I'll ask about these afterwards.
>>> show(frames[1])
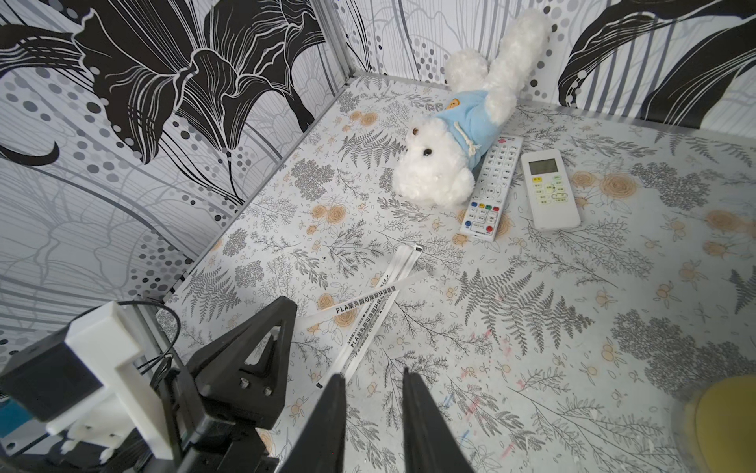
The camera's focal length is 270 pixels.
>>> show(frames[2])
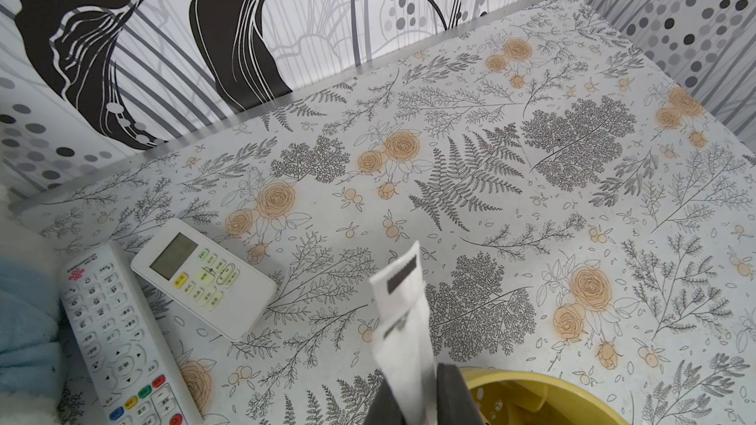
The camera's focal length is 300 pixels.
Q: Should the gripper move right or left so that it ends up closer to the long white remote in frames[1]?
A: right
